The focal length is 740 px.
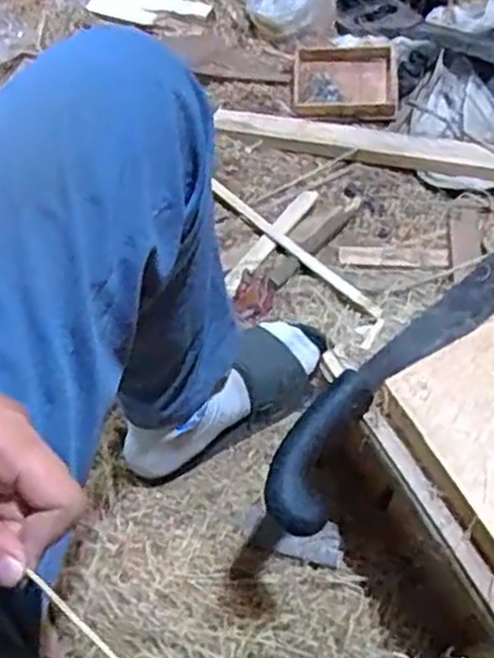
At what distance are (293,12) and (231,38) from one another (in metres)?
0.111

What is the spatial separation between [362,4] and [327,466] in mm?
794

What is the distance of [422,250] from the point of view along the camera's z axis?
1.022 meters

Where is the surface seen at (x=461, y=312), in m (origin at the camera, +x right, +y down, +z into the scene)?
(0.197, -0.017, 0.680)

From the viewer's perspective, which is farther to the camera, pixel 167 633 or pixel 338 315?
pixel 338 315

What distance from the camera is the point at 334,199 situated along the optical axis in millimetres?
1076

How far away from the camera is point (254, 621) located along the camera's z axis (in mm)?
735

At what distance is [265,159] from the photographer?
3.614ft

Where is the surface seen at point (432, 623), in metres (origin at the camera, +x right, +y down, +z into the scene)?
(0.175, 0.276, 0.721)

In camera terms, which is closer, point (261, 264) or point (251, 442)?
point (251, 442)

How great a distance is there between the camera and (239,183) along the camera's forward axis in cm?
108.6

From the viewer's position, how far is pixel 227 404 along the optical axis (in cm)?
82.8

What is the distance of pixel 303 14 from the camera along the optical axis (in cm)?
117.1

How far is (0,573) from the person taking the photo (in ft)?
1.110

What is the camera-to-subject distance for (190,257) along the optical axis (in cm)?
57.2

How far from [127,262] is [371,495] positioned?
0.406m

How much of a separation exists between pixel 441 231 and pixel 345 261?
0.141m

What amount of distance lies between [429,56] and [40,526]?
98.8 cm

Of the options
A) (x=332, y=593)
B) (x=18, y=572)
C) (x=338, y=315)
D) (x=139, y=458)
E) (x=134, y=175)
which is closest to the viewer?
(x=18, y=572)

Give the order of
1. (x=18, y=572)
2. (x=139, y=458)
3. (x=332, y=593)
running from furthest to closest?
(x=139, y=458) → (x=332, y=593) → (x=18, y=572)

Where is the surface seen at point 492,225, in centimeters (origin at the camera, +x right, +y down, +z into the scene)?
(34.3, -14.7, 102.8)

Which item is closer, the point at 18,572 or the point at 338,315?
the point at 18,572

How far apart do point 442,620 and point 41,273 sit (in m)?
0.520
